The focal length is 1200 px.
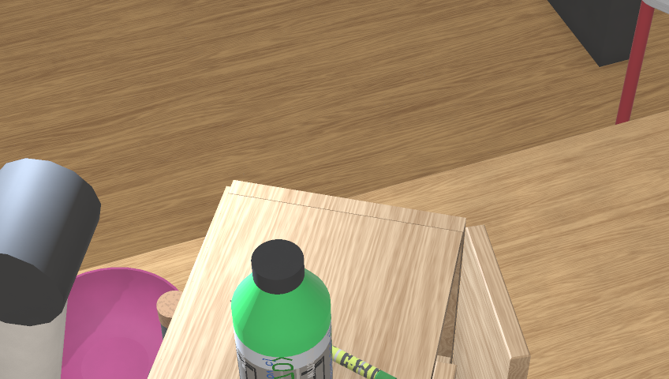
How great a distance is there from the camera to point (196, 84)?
9.311ft

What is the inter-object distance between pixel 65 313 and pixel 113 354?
0.475 metres

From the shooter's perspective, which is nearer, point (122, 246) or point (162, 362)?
point (162, 362)

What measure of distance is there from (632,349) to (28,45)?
1993mm

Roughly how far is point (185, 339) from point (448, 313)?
232mm

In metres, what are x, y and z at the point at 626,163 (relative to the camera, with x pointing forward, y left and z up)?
(1.577, -0.385, 0.034)

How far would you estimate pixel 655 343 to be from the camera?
1.378 m

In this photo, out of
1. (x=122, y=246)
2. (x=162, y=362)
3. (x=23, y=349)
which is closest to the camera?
(x=162, y=362)

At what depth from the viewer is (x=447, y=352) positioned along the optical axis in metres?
0.972

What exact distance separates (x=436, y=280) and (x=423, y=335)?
0.160 feet

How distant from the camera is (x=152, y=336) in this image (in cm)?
138.7

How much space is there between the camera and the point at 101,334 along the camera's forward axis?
54.80 inches

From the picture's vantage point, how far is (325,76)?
285.0 cm

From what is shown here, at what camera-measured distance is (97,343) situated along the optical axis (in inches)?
54.54

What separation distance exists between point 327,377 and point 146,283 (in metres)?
0.686

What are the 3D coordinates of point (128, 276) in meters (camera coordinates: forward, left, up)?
(1.392, 0.239, -0.101)

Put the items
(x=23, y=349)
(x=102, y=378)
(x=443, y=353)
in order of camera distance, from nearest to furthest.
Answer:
(x=23, y=349) < (x=443, y=353) < (x=102, y=378)

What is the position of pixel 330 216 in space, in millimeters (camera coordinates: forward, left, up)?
(876, 3, -20)

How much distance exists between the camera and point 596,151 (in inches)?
62.70

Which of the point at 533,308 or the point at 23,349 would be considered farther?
the point at 533,308

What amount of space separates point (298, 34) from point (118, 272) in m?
1.652

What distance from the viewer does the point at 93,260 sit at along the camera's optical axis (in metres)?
2.468

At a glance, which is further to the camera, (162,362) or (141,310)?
(141,310)
